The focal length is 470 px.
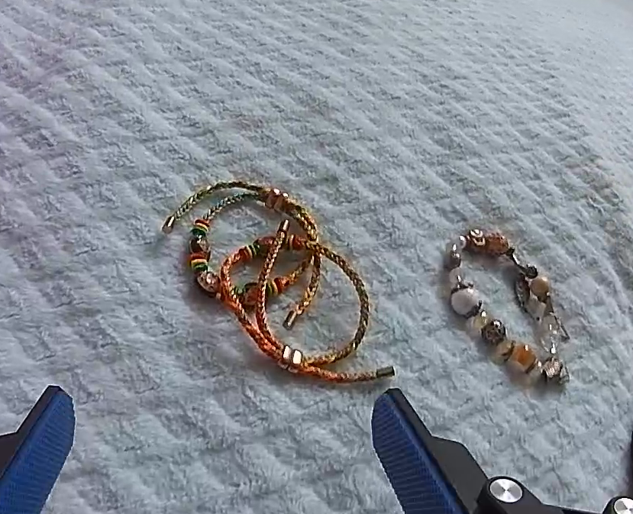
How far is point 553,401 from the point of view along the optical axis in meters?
0.180

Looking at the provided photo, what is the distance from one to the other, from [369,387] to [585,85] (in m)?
0.317

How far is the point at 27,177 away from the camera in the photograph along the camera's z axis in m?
0.172

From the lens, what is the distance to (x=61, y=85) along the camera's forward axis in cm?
20.1

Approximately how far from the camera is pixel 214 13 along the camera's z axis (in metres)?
0.256

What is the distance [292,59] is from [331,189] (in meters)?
0.090

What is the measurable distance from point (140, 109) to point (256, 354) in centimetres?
12.8

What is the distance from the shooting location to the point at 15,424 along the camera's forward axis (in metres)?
0.126

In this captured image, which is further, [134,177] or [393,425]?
[134,177]

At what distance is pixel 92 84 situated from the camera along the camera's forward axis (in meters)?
0.205

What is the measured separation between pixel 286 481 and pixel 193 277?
0.081 meters

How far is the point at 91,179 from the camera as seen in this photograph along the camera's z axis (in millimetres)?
178

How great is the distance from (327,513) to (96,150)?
0.570 ft

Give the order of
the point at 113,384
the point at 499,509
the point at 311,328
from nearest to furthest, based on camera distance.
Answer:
the point at 499,509
the point at 113,384
the point at 311,328

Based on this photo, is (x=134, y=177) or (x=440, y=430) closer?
(x=440, y=430)

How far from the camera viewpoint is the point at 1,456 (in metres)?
0.072

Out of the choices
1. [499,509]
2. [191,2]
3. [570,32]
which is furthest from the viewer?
[570,32]

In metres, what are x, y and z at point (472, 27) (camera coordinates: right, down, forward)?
(0.126, -0.172, 0.314)

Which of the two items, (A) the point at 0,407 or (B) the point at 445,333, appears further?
(B) the point at 445,333

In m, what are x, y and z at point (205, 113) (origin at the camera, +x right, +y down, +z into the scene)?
(-0.051, -0.068, 0.210)

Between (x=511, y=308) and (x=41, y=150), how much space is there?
0.729 ft

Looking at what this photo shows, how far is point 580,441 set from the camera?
173mm

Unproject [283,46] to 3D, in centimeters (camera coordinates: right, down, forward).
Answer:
(-1.5, -12.0, 24.8)
